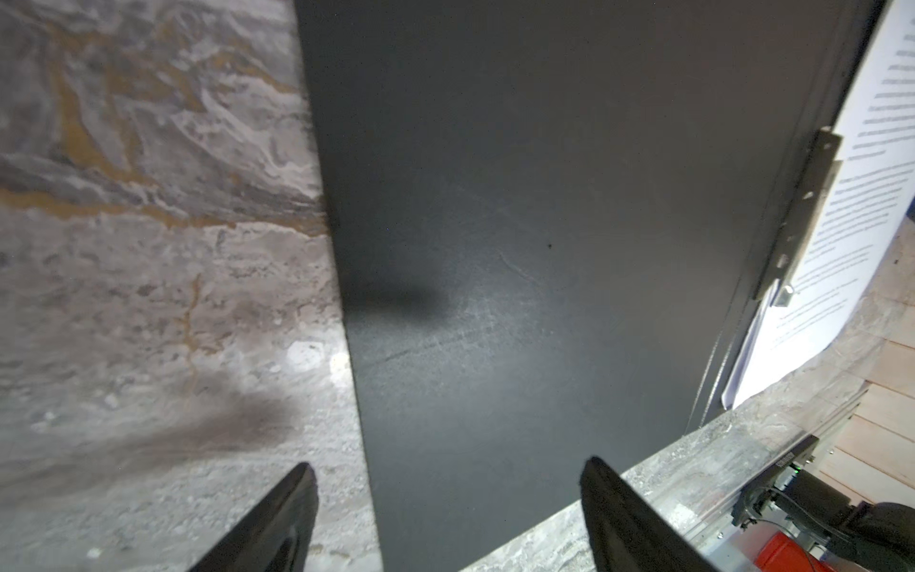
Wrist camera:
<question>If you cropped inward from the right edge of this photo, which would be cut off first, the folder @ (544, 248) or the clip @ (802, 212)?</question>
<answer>the clip</answer>
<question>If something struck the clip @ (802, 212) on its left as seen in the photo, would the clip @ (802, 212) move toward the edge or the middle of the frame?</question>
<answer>the edge</answer>
